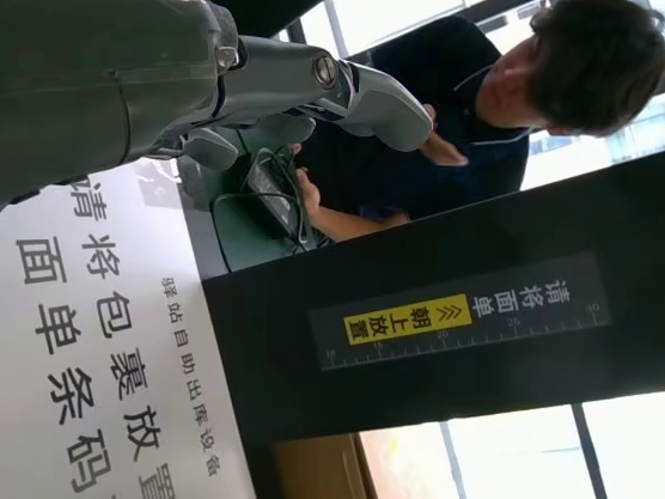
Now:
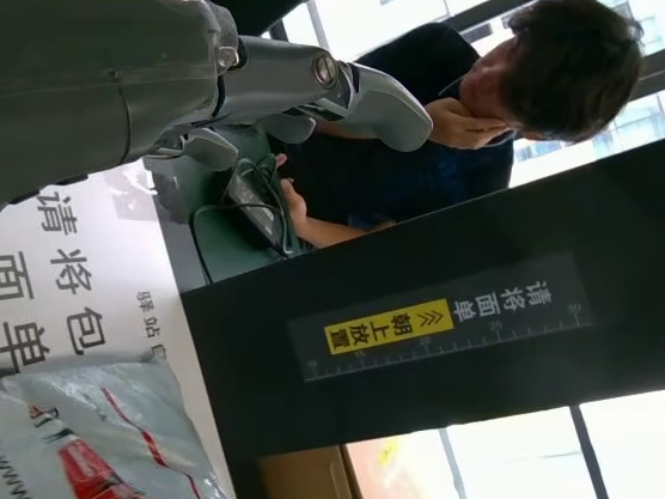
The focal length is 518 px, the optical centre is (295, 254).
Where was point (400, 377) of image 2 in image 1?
[417, 369]
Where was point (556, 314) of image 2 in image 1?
[574, 312]
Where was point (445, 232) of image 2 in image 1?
[467, 229]
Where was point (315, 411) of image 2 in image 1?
[331, 399]
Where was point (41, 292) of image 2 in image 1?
[73, 276]
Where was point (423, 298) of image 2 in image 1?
[442, 293]
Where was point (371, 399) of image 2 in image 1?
[387, 389]
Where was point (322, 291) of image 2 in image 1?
[343, 282]
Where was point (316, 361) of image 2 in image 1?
[334, 351]
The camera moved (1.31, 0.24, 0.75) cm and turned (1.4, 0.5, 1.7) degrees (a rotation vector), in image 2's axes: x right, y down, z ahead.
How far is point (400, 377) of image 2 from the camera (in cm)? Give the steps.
Match in image 1: (417, 369)
Lens distortion: small
Corrected for the turn = (417, 369) rotated by (-1.4, -0.5, -1.7) degrees = (416, 378)
Parallax in x = 416 - 400 = 16 px
Pixels from centre = 416 - 295 = 121 px
Depth = (focal length · move right - pixels from centre · move ahead) / parallax = (518 · 1.31 - 121 · 0.75) / 16 = (678.58 - 90.75) / 16 = 587.83 / 16 = 36.7 cm
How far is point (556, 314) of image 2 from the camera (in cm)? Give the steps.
Match in image 1: (574, 312)
Lens distortion: small
Corrected for the turn = (574, 312) rotated by (-1.4, -0.5, -1.7) degrees = (571, 316)
Parallax in x = 571 - 556 = 15 px
Pixels from centre = 571 - 295 = 276 px
Depth = (focal length · move right - pixels from centre · move ahead) / parallax = (518 · 1.31 - 276 · 0.75) / 15 = (678.58 - 207) / 15 = 471.58 / 15 = 31.4 cm
